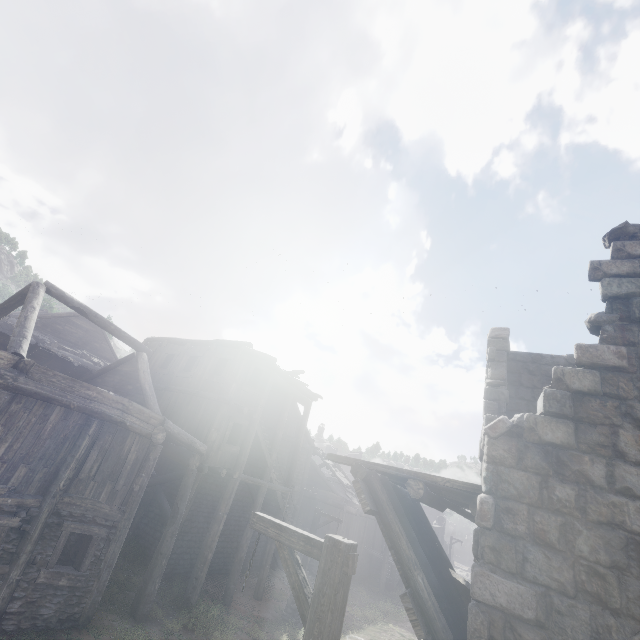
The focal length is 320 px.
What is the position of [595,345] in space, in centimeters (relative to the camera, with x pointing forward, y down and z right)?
(486, 39, 418)

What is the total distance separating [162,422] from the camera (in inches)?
457

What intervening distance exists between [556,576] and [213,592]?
54.4ft

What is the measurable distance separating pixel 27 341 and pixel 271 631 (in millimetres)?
14588

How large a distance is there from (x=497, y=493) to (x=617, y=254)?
176 inches

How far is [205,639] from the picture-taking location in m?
11.1

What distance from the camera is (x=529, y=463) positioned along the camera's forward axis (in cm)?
448

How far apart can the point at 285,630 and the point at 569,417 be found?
16299 millimetres

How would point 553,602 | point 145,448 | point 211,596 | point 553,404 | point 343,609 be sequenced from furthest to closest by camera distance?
point 211,596 → point 145,448 → point 553,404 → point 553,602 → point 343,609

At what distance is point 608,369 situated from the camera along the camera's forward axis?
4688mm

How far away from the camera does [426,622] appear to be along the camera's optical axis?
14.4ft

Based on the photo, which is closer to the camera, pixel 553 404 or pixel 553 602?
pixel 553 602

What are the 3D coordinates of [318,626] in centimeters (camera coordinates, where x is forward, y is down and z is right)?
(329, 315, -2)

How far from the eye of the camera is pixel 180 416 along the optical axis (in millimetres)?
15352

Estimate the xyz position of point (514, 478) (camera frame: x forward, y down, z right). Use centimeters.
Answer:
(446, 221, 271)

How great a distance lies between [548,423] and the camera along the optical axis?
4.58 meters

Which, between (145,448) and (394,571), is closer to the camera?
(145,448)

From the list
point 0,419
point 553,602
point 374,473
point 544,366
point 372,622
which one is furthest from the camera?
point 372,622

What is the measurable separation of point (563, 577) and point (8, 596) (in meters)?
12.0

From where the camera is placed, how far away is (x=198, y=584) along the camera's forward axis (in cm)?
1288

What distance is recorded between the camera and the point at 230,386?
1499 centimetres

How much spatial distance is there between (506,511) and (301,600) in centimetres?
287

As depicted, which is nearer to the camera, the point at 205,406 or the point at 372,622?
the point at 205,406
